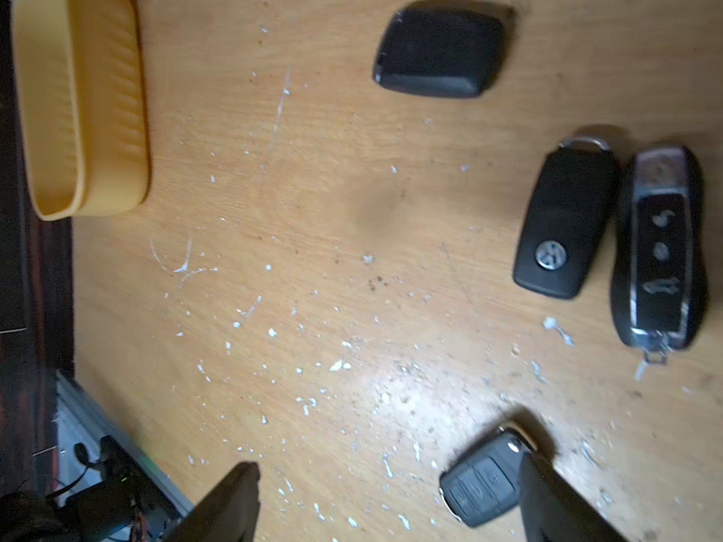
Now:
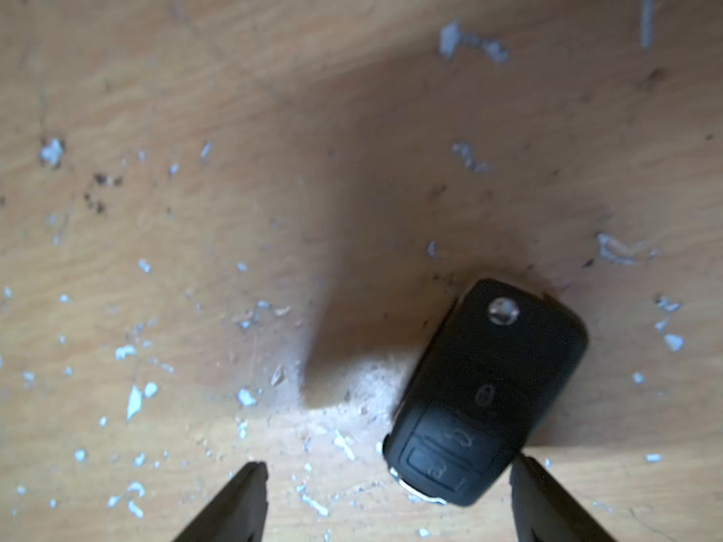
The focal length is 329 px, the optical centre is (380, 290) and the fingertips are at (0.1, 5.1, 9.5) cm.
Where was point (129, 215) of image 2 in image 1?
[382, 298]
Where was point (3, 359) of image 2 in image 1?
[295, 313]
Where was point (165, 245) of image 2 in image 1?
[390, 317]
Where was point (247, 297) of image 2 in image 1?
[411, 359]
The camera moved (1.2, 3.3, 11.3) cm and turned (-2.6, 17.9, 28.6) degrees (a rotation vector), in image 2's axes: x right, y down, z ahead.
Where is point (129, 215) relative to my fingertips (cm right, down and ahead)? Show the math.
Same point in image 1: (382, 298)
Lens distortion: small
With the camera's turn undone = (382, 298) rotated by (2.6, -17.9, -28.6) degrees = (280, 308)
Parallax in x = 280 - 129 = 151 px
Pixels from centre = 280 - 380 = -100 px
Depth = (focal length · move right - pixels from centre · move ahead) / parallax = (329 · 1.2 - (-100) · 11.3) / 151 = (394.8 - (-1130)) / 151 = 1524.8 / 151 = 10.1 cm
Right of the camera ≈ -7.8 cm
Down from the camera ≈ -2.1 cm
Offset = (right, down, depth) - fingertips = (-7.8, -2.1, 10.1) - (0.1, 5.1, 9.5) = (-7.9, -7.2, 0.6) cm
Is that point where the fingertips would close? no
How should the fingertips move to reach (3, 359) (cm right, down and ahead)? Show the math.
Same point in image 1: (295, 313)
Lens distortion: small
With the camera's turn undone = (295, 313) rotated by (2.6, -17.9, -28.6) degrees = (199, 371)
Parallax in x = 199 - 3 = 196 px
Pixels from centre = 199 - 380 = -181 px
Depth = (focal length · move right - pixels from centre · move ahead) / parallax = (329 · 1.2 - (-181) · 11.3) / 196 = (394.8 - (-2045.3)) / 196 = 2440.1 / 196 = 12.4 cm
Right of the camera ≈ -14.3 cm
Down from the camera ≈ 2.4 cm
Offset = (right, down, depth) - fingertips = (-14.3, 2.4, 12.4) - (0.1, 5.1, 9.5) = (-14.4, -2.7, 2.9) cm
Is that point where the fingertips would close? no
